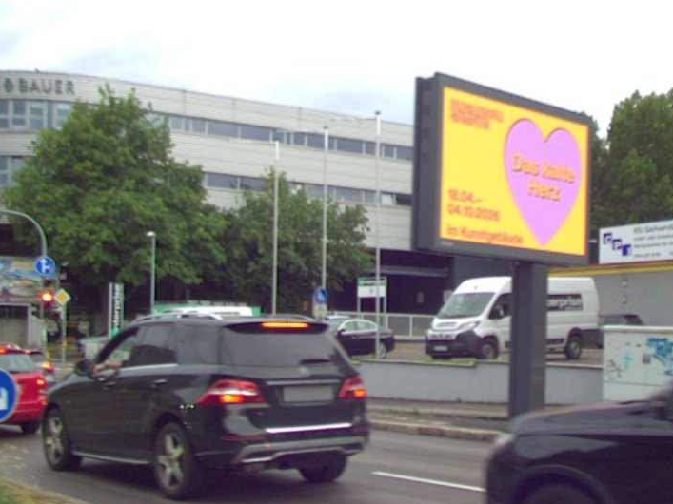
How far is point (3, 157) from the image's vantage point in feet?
206

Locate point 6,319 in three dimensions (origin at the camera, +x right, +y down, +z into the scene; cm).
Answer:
(-2486, 507, 7343)

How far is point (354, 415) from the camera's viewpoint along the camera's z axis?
29.9 ft

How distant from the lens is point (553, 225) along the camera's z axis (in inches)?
712

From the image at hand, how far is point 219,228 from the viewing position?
58.2m

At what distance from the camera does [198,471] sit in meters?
8.71

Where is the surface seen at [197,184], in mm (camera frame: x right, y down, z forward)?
(-8807, -4134, 62126)

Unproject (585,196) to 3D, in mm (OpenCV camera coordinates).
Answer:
(4971, -1064, 18784)

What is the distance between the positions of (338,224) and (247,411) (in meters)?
54.3

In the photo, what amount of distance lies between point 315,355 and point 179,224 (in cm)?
4981

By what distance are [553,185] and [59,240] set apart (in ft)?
135

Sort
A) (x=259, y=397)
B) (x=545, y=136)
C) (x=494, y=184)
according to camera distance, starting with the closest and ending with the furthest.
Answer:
1. (x=259, y=397)
2. (x=494, y=184)
3. (x=545, y=136)

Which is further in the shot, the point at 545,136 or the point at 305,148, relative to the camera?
the point at 305,148

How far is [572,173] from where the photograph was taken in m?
18.5

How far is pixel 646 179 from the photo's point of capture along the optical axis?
6477 centimetres

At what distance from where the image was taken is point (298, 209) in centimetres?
6339

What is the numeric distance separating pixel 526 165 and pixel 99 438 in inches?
402

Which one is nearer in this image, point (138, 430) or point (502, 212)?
point (138, 430)

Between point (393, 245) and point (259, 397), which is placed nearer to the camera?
point (259, 397)

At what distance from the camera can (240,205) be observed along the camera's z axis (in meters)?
67.6

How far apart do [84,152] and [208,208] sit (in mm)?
8593

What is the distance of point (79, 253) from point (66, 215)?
2.18m

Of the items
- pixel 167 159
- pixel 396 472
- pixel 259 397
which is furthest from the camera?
pixel 167 159
